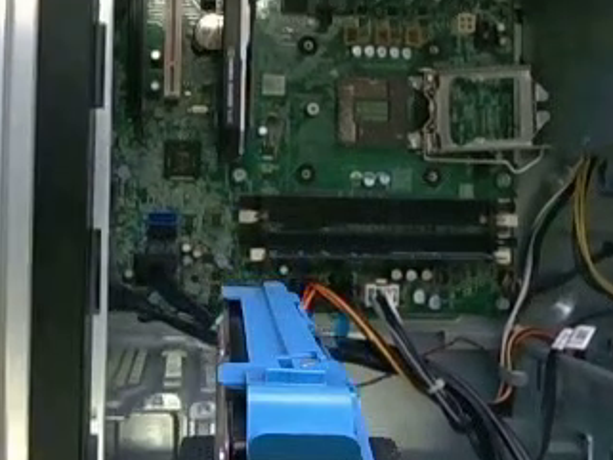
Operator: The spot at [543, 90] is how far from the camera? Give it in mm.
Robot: 431 millimetres.
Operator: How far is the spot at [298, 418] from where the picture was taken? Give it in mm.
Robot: 126 millimetres.
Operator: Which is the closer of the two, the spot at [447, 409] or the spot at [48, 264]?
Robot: The spot at [48, 264].
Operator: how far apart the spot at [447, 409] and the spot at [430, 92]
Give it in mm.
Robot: 177 millimetres.
